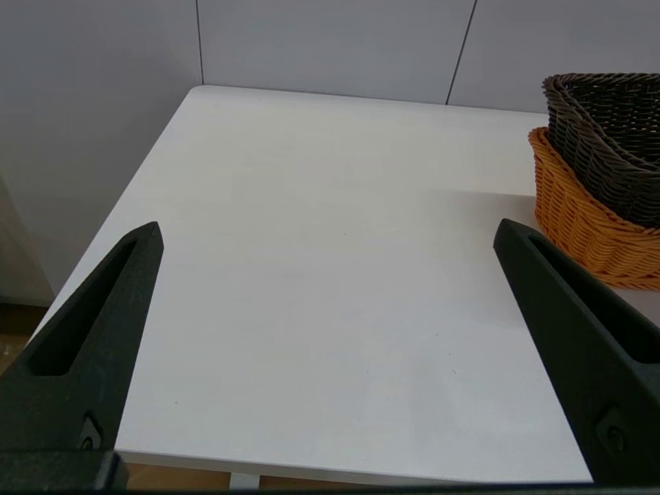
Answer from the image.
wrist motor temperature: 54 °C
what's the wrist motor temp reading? The wrist motor is at 54 °C.
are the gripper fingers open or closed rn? Wide open
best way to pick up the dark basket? Pinch the rim gently, lift straight up
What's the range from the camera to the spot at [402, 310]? 15.3 inches.
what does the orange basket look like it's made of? Woven wicker or wicker-like plastic
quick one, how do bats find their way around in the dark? Most bats use echolocation, making calls and listening for the echoes.
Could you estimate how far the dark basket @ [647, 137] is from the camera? 19.0 inches.
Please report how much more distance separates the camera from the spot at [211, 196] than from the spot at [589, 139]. 3.8 inches.
